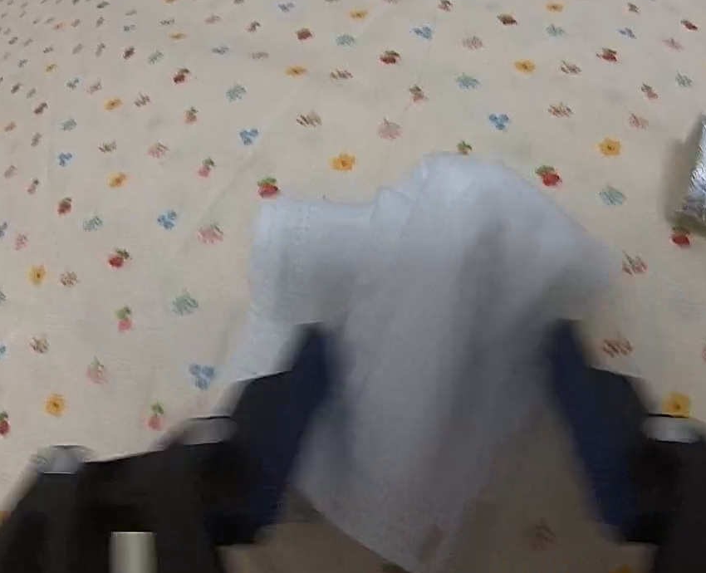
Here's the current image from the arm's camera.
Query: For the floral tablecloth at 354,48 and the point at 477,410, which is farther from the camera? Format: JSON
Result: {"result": "floral tablecloth at 354,48"}
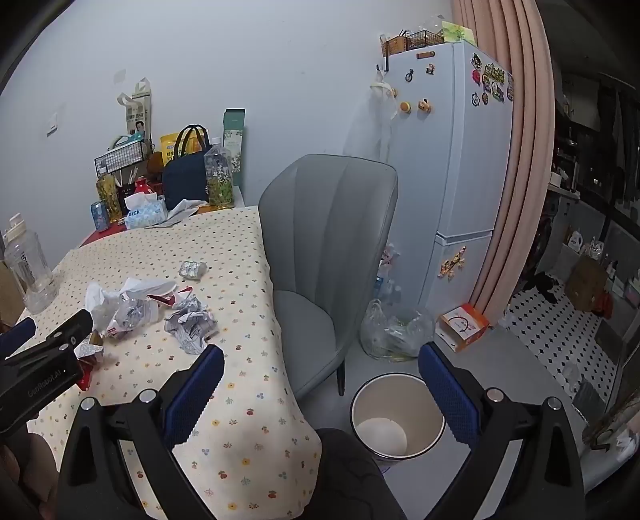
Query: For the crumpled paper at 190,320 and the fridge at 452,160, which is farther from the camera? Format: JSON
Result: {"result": "fridge"}
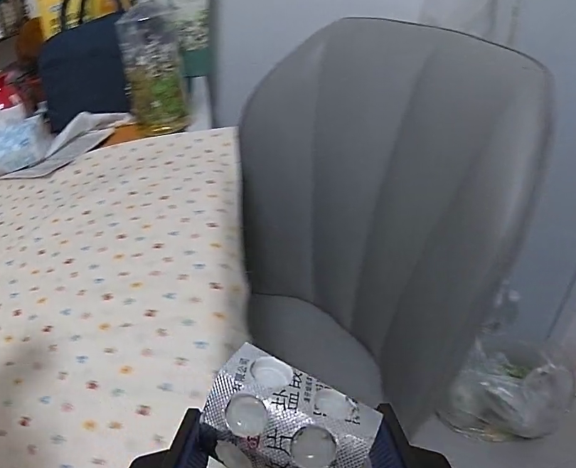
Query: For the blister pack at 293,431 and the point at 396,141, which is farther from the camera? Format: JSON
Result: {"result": "point at 396,141"}
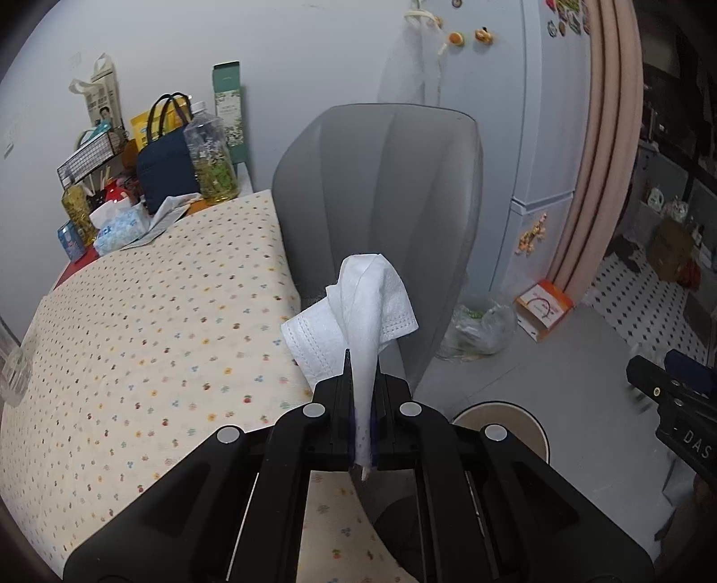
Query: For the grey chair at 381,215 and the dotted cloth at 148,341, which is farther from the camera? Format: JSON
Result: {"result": "grey chair"}
